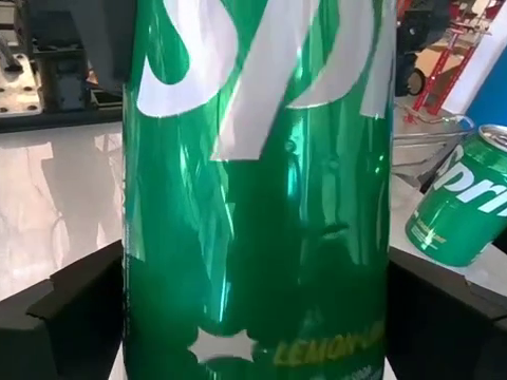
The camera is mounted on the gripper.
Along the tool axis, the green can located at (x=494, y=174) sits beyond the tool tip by 151 mm.
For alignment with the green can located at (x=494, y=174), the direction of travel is right.
